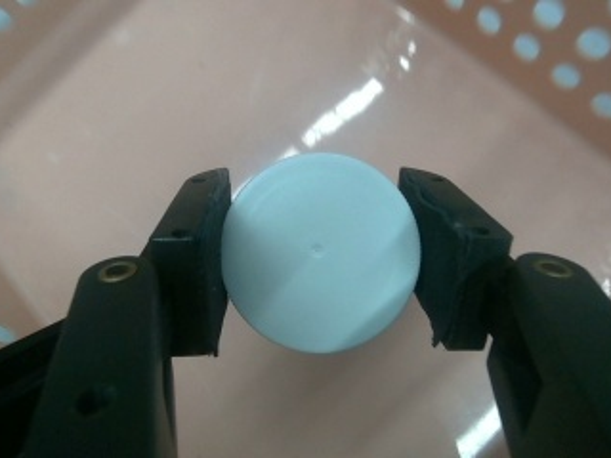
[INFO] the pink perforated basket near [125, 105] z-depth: 0.174 m.
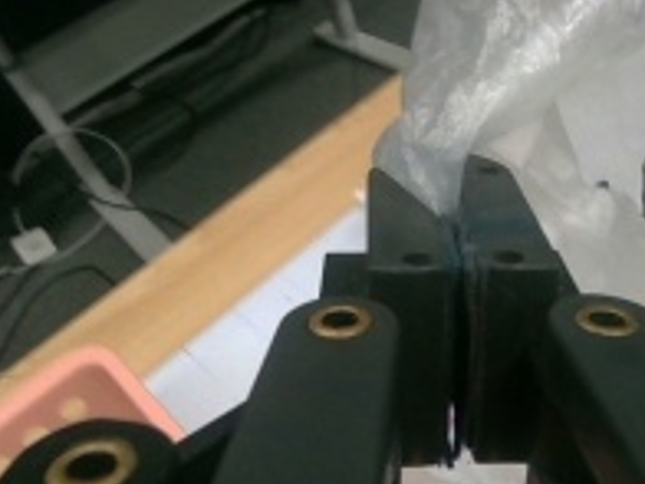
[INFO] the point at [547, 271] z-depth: 0.085 m.
